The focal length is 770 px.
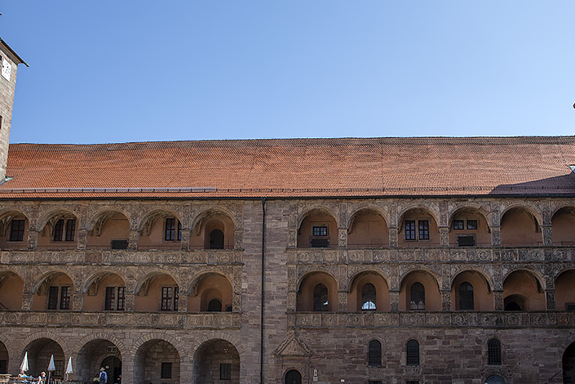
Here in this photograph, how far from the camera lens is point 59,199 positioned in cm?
3731

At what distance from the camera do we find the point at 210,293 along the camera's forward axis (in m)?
37.4

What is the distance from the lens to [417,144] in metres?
41.4

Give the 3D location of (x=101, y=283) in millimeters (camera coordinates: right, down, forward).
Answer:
(-8991, 4460, 37691)

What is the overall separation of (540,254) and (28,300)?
930 inches

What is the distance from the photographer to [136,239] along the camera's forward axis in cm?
3664

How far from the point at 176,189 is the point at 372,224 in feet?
31.7

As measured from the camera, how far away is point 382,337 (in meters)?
34.1

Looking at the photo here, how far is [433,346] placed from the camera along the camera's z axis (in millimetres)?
33633

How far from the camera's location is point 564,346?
32908 mm

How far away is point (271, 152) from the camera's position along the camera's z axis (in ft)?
136

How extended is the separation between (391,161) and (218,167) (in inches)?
354

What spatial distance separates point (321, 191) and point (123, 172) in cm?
1049

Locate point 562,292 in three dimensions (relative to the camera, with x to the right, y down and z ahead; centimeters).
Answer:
(1270, 466, 3495)

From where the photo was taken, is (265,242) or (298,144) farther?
(298,144)

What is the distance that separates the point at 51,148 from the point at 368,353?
68.6ft

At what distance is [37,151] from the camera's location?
4248 centimetres

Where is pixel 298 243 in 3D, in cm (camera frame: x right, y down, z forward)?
(52, 247, 3660)

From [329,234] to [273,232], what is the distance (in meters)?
2.99
